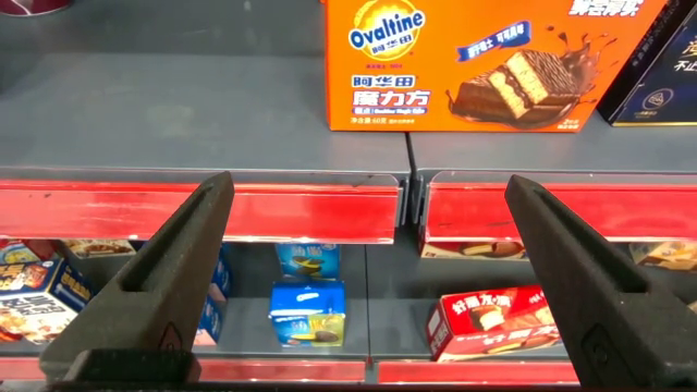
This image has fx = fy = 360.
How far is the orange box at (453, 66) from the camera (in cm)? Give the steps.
True size ~ 17.9 cm
Edge pixels: (326, 66), (622, 66)
Size in the image = 622 - 326 = 296 px
Depth = focal length * true size / size in the image = 360 * 17.9 / 296 = 21.8 cm
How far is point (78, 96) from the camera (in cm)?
27.5
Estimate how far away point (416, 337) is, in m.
0.573
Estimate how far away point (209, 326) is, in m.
0.516
